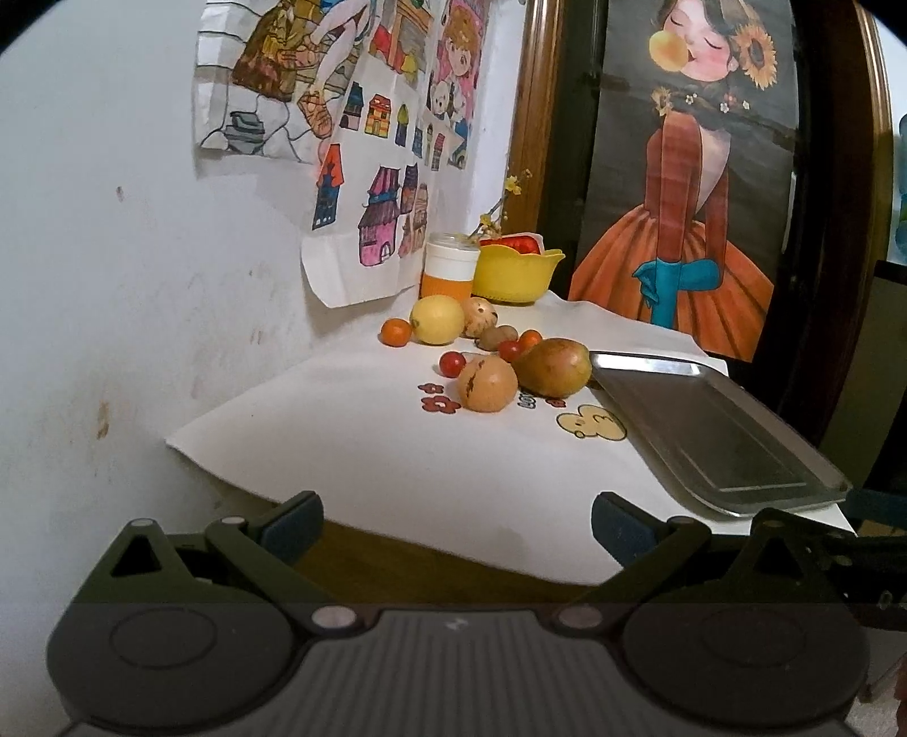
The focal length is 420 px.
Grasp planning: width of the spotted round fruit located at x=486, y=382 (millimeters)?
It's about 47 mm across.
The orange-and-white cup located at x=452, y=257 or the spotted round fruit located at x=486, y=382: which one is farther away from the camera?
The orange-and-white cup is the more distant one.
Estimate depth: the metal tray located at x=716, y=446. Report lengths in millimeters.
Roughly 326 mm from the viewpoint.
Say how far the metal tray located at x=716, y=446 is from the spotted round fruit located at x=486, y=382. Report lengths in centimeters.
I get 21.9 cm.
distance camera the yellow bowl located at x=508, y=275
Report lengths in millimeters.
Its depth is about 676 mm.
